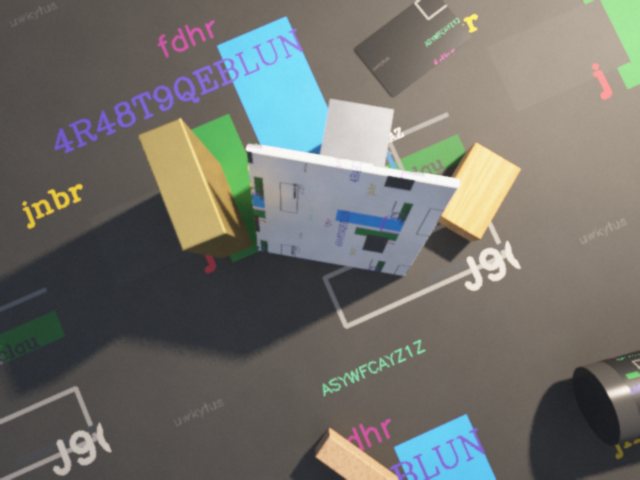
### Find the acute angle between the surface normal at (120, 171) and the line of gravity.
0 deg

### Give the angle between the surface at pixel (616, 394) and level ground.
26 deg

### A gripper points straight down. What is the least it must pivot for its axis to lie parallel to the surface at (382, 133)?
90 deg

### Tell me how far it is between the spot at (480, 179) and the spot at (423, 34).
5.3 inches

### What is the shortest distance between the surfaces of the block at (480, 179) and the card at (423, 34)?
2.9 inches

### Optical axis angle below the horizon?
86 deg

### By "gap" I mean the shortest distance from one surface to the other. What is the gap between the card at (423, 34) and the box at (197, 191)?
5.8 inches

